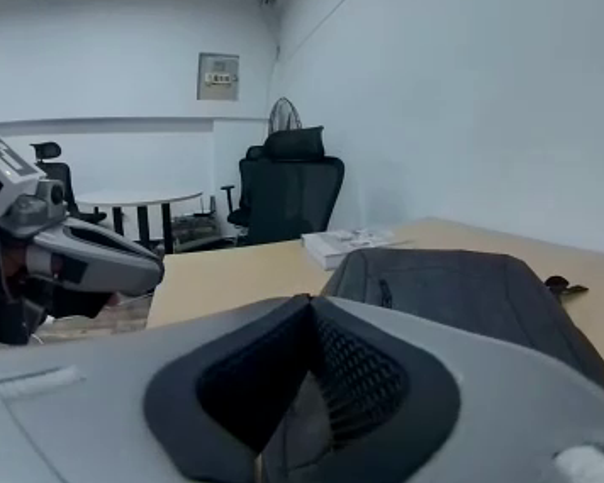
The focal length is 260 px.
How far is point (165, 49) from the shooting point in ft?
6.455

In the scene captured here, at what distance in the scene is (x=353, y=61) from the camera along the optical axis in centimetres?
125.8

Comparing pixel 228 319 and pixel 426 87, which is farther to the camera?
pixel 426 87

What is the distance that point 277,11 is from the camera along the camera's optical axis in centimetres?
216.1

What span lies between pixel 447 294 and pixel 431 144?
2.786ft

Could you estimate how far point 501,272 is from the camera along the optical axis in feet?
1.128

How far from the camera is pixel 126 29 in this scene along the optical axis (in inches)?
67.95

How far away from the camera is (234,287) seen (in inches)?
20.69

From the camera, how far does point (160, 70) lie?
2.037 metres

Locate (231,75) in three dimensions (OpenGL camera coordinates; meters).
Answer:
(-0.796, 1.757, -2.326)

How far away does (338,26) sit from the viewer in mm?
1293

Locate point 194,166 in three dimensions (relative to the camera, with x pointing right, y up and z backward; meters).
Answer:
(-1.171, 0.758, -2.558)

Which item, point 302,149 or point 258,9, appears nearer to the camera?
point 302,149

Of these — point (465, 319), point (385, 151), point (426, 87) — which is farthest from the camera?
point (385, 151)

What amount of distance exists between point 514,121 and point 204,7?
120.25 inches

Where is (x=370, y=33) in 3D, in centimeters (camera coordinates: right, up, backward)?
(38.2, 111.5, -105.9)

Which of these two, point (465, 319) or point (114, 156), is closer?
point (465, 319)

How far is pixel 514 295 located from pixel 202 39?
10.219ft

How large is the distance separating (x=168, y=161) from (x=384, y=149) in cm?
224.2

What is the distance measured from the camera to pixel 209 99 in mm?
2340

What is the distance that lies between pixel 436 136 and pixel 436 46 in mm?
385

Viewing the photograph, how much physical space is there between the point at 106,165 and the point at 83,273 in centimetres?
287.2

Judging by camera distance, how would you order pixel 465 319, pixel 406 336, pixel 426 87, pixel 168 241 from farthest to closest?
pixel 168 241, pixel 426 87, pixel 465 319, pixel 406 336
